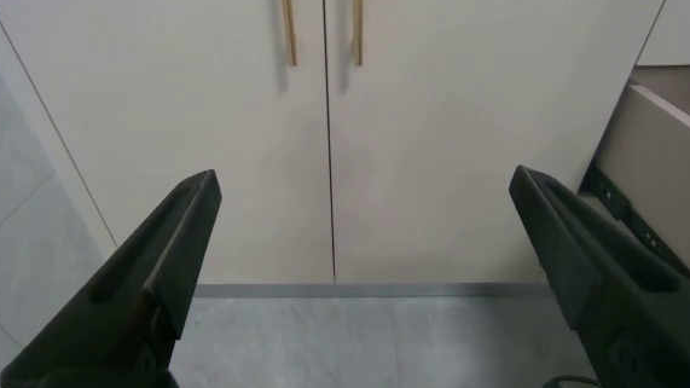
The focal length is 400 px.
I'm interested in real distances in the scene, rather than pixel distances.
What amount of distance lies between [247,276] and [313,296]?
0.599 feet

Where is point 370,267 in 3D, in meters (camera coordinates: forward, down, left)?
(0.710, 0.132, -0.045)

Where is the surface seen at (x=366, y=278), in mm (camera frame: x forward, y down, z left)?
(731, 156, -39)

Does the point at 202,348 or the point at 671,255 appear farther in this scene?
the point at 202,348

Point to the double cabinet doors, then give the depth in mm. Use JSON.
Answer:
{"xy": [436, 120], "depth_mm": 521}

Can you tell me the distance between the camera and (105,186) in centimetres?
58.0

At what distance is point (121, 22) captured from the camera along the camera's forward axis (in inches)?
17.15

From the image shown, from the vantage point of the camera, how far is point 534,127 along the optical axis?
1.736 ft

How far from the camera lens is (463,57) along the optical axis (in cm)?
46.9

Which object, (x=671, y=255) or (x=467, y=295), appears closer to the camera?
(x=671, y=255)

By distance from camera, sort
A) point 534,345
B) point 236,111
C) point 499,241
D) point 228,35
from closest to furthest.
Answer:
point 228,35 < point 236,111 < point 499,241 < point 534,345

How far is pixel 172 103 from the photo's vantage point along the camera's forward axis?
498mm

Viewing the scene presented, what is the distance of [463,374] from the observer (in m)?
0.718

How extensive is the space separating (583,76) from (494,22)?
0.137m

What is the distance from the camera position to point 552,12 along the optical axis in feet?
1.436

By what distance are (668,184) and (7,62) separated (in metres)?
0.776

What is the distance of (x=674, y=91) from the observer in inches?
20.99

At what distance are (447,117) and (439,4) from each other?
14.1 centimetres
